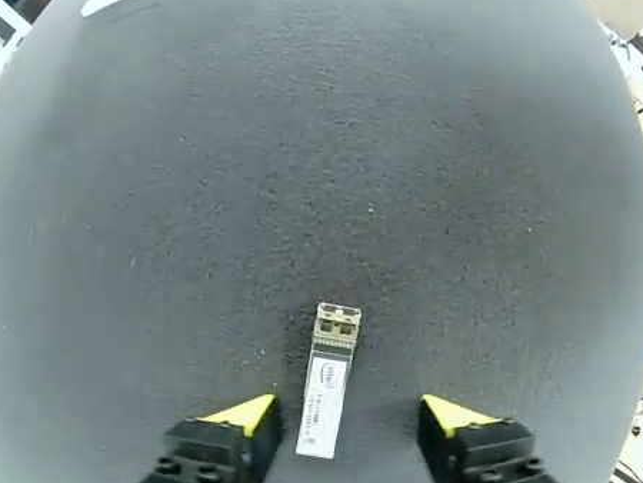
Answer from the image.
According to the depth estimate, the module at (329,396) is 88 mm from the camera.
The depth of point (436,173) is 106 mm.
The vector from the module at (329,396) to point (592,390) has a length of 132 mm.
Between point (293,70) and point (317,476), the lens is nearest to point (317,476).
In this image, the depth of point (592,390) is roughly 88 mm.
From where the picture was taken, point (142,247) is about 108 mm away.
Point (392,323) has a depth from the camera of 99 mm.
